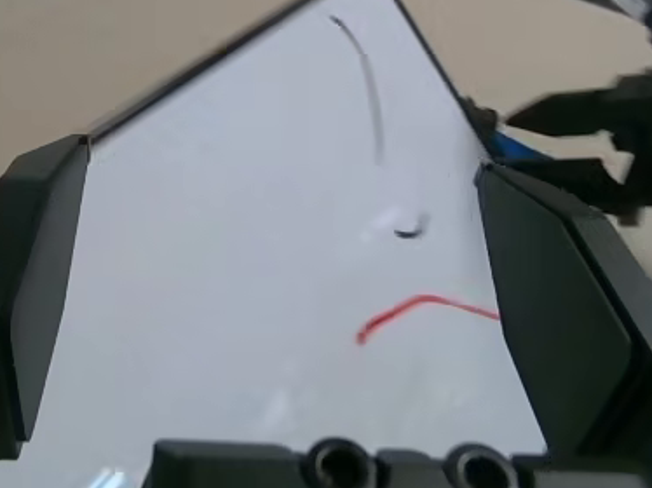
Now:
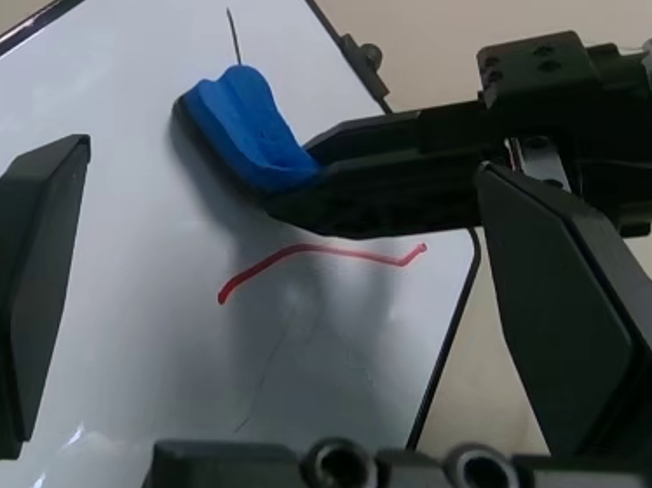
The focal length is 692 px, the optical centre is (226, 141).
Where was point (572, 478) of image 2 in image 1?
on the gripper
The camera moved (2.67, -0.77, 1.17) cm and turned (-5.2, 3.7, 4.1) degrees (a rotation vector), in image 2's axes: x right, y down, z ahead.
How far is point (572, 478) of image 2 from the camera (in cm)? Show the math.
Match in image 1: it moves with the camera, so can't triangulate
Depth by eye ~ 5.8 cm
